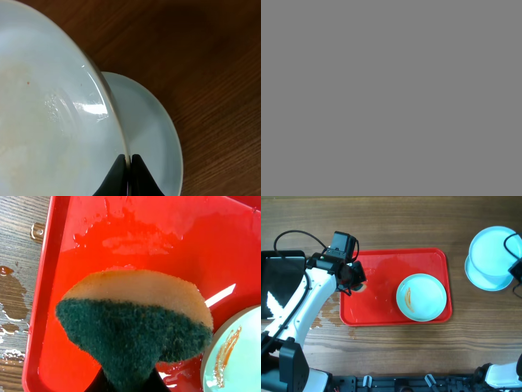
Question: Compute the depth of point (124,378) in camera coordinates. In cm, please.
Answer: About 6 centimeters from the camera.

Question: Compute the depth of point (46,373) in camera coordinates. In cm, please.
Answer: About 20 centimeters from the camera.

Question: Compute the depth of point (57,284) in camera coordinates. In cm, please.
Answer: About 18 centimeters from the camera.

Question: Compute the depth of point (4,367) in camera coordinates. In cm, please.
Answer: About 19 centimeters from the camera.

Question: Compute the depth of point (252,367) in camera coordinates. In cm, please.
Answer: About 27 centimeters from the camera.

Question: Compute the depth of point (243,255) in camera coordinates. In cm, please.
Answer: About 22 centimeters from the camera.

